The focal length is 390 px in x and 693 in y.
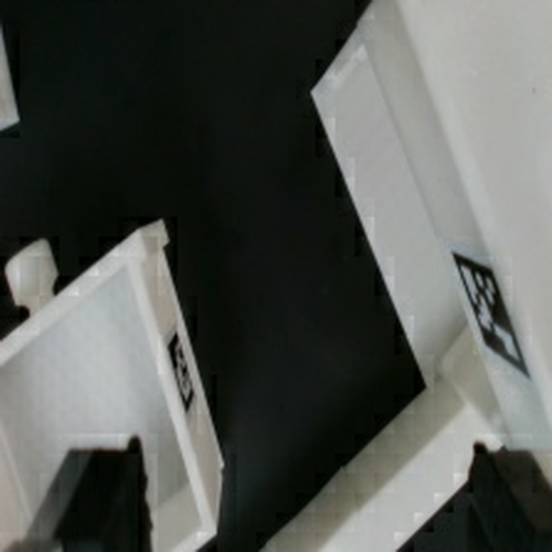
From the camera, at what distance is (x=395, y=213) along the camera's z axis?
0.699 feet

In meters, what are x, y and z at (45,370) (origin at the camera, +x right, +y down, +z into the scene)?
(-0.124, 0.029, 0.206)

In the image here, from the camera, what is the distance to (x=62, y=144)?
0.653 ft

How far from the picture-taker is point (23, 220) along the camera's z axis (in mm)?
200

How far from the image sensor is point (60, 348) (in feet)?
0.68

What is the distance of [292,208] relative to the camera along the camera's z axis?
0.686ft

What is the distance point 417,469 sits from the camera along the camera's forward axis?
193mm

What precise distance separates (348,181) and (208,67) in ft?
0.27

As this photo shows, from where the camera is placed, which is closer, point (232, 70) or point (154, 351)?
point (154, 351)

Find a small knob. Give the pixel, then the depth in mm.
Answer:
[30, 272], 181 mm

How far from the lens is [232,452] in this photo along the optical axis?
217 mm

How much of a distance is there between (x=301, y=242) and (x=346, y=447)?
71 mm

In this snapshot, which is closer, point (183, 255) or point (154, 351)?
point (154, 351)

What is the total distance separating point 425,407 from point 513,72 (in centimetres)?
12.4

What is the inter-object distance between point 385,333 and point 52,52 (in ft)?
0.63

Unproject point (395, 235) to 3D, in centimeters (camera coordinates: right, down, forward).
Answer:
(6.3, -1.1, 21.4)

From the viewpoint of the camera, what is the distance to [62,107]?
0.649 ft
